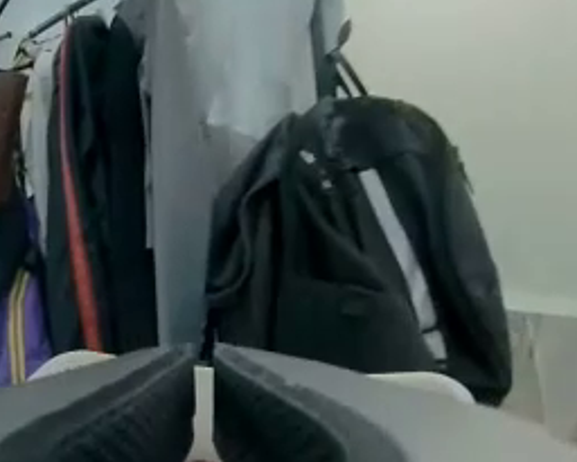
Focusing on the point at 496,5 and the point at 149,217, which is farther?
the point at 496,5

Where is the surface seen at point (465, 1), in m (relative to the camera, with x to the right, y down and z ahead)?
(0.477, -0.551, 0.732)

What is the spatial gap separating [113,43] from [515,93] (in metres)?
0.90

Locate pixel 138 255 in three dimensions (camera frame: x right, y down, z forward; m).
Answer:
(-0.235, 0.044, 0.505)

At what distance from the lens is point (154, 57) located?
387mm

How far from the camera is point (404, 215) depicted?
1.531 feet

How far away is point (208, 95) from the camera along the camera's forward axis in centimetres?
54.5

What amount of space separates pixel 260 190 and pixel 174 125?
15.0 centimetres

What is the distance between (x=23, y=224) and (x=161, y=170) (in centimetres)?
38.8

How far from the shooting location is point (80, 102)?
18.16 inches

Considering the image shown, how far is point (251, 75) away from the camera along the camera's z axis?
0.51 meters

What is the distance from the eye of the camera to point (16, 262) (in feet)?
1.77

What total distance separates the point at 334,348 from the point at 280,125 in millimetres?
339

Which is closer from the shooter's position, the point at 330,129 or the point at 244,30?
the point at 330,129

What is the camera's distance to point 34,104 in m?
0.52

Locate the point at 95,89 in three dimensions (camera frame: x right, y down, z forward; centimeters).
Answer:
(-31.2, -23.4, 46.8)

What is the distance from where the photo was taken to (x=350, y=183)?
459mm

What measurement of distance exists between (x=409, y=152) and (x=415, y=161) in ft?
0.05

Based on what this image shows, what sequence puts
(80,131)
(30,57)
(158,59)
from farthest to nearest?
(30,57)
(80,131)
(158,59)

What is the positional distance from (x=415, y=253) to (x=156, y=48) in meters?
0.44

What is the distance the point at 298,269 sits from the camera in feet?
1.29

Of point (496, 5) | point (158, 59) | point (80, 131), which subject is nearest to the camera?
point (158, 59)

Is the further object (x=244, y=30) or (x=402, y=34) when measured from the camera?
(x=402, y=34)
